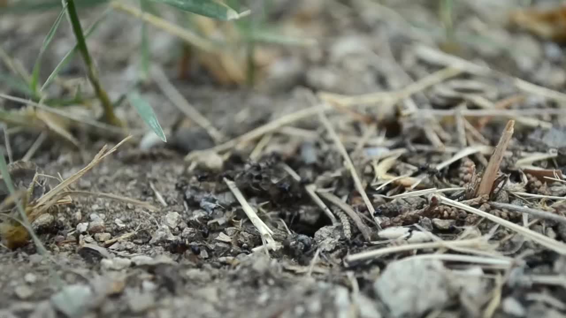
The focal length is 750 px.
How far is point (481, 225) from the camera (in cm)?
22.0
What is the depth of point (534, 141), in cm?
25.9
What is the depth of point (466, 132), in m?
0.268
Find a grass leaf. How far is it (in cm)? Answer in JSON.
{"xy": [44, 48], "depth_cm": 23.6}
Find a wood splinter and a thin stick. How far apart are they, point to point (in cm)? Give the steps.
Wood splinter: pixel (495, 161), depth ≈ 22.3 cm
Thin stick: pixel (413, 247), depth ≈ 20.8 cm
Gap across the image ≈ 3.6 cm
Depth gap = 22.3 - 20.8 = 1.5 cm
Straight-line distance = sqrt(gap across the image^2 + depth gap^2) = sqrt(3.6^2 + 1.5^2) = 3.9 cm
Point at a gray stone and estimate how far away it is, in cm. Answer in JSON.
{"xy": [73, 300], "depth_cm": 19.5}
